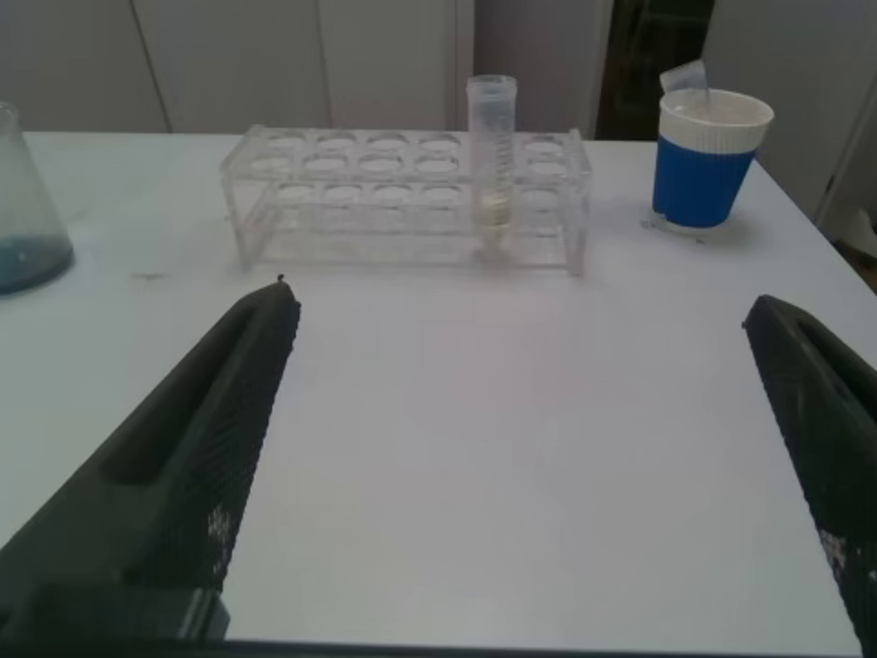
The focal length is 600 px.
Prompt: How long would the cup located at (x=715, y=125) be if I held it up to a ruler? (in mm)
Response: 104 millimeters

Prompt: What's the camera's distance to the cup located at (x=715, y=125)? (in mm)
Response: 395 millimeters

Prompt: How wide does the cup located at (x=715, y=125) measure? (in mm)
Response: 62 millimeters

